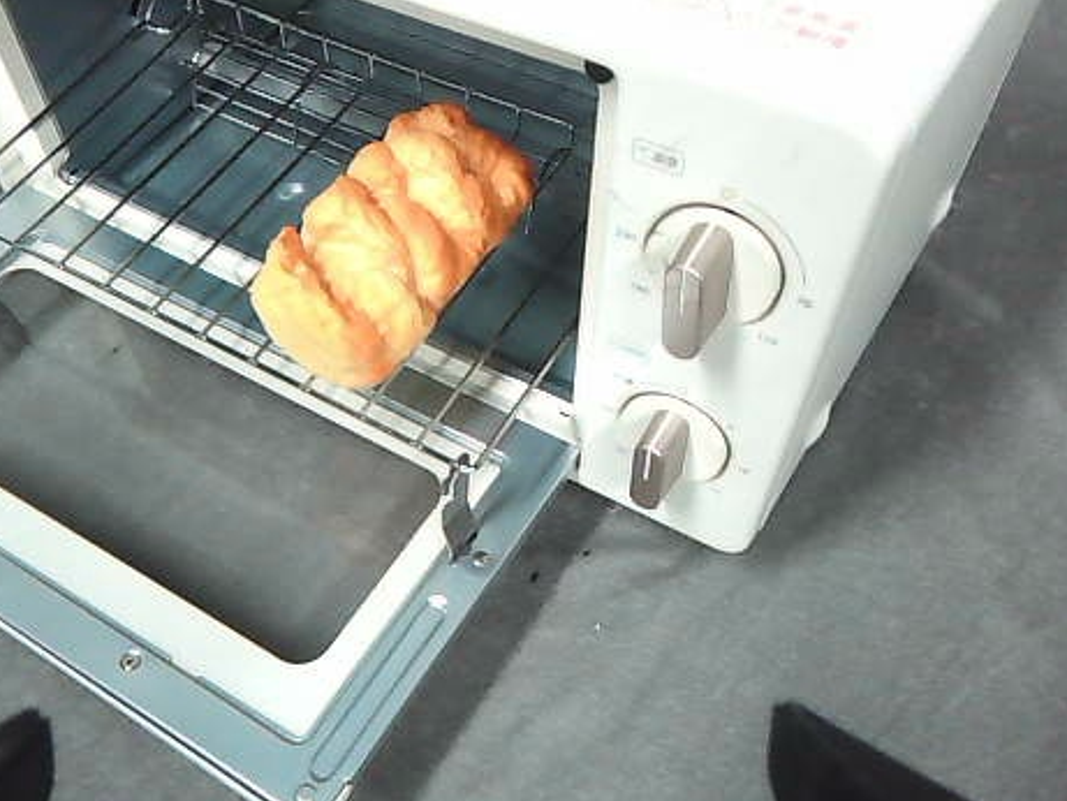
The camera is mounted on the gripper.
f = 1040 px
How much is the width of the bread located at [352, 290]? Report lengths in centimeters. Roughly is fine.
5
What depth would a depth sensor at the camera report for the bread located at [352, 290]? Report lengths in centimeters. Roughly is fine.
33
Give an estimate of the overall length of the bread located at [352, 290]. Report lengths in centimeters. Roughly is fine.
10
